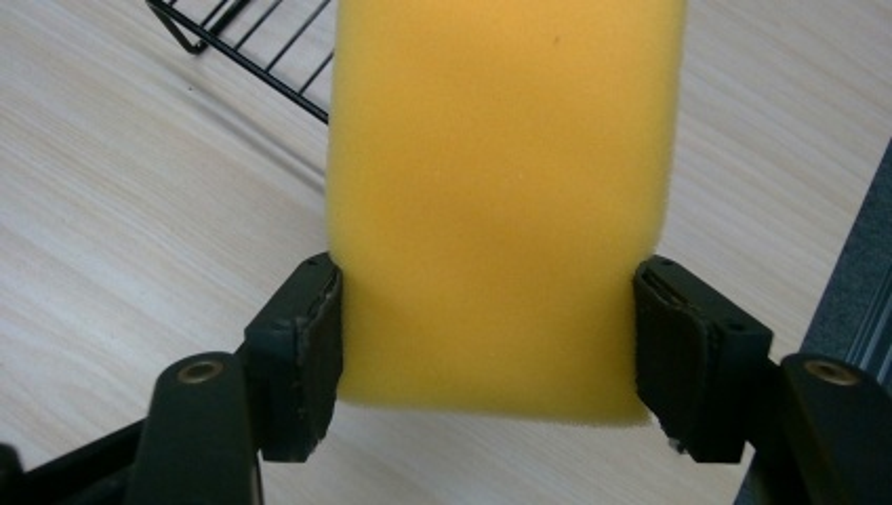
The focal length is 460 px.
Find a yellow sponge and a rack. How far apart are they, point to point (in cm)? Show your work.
Yellow sponge: pixel (503, 112), depth ~ 8.8 cm
Rack: pixel (274, 34), depth ~ 23.6 cm
Gap across the image ~ 13.2 cm
Depth gap = 23.6 - 8.8 = 14.8 cm
Distance = sqrt(gap across the image**2 + depth gap**2) = sqrt(13.2**2 + 14.8**2) = 19.8 cm
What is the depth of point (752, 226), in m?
0.242
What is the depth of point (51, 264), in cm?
20.8
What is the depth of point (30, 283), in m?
0.206
